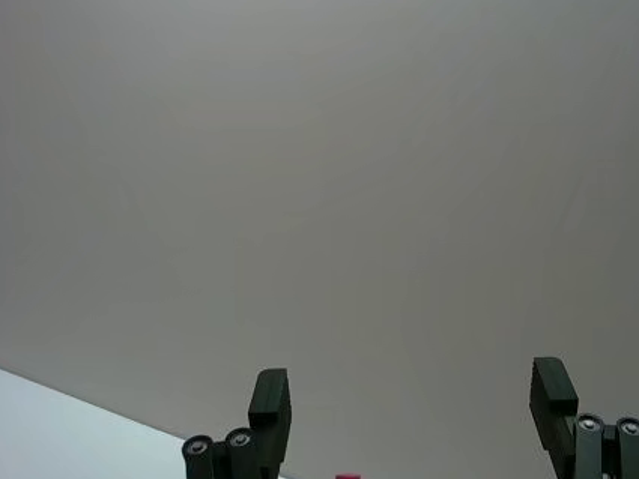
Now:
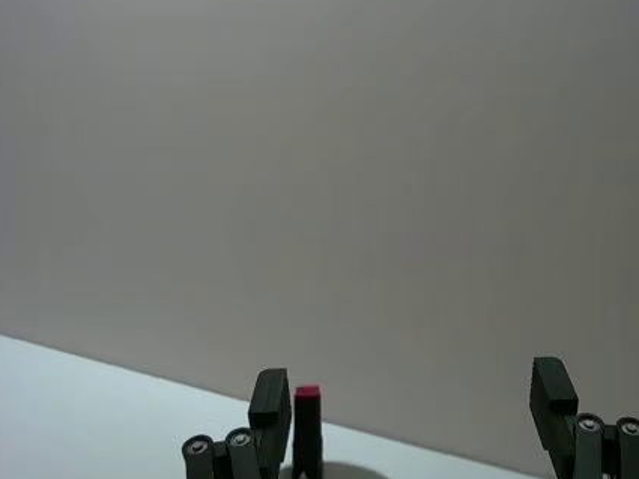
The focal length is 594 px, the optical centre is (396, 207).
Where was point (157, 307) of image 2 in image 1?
[195, 367]
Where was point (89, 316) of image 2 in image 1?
[127, 371]
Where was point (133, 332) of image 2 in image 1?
[169, 392]
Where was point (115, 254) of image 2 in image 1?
[159, 310]
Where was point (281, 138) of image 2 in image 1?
[334, 204]
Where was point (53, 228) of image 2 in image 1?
[102, 280]
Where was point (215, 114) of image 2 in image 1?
[270, 177]
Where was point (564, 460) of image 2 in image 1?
on the gripper
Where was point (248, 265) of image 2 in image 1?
[291, 331]
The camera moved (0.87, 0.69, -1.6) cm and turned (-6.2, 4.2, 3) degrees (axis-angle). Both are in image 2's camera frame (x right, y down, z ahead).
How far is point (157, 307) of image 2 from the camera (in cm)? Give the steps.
In image 1: (195, 367)
Lens distortion: small
Without the rotation = (195, 367) rotated by (6.2, -4.2, -3) degrees = (158, 314)
Parallax in y = 314 - 307 = 7 px, too small to triangulate
Depth ≈ 64.4 cm
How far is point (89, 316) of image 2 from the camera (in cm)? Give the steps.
In image 1: (127, 371)
Lens distortion: small
Without the rotation = (127, 371) rotated by (6.2, -4.2, -3) degrees = (88, 323)
Parallax in y = 323 - 316 = 7 px, too small to triangulate
Depth ≈ 67.7 cm
